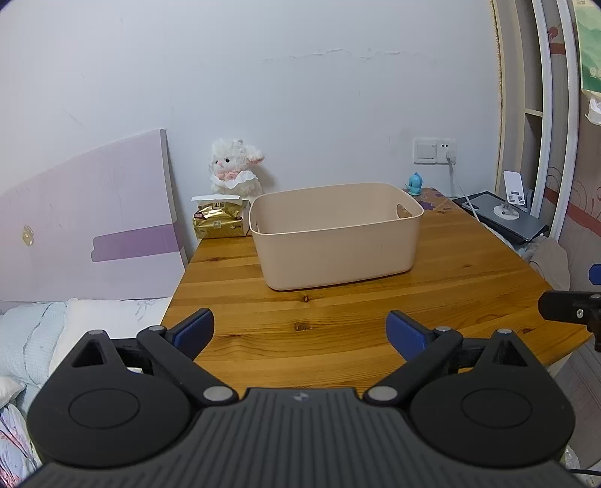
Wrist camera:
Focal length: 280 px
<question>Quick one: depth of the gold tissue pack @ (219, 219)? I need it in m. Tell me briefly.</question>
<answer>Around 0.654 meters.</answer>
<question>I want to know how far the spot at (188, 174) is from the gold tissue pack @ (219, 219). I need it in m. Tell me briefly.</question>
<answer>~0.270 meters</answer>
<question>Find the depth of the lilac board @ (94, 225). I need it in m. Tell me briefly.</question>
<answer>Close to 0.748 meters.</answer>
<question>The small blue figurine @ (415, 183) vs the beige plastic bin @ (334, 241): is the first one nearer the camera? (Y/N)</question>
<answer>N</answer>
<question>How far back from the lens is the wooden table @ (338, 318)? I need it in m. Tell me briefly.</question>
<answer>The wooden table @ (338, 318) sits about 0.402 meters away.</answer>
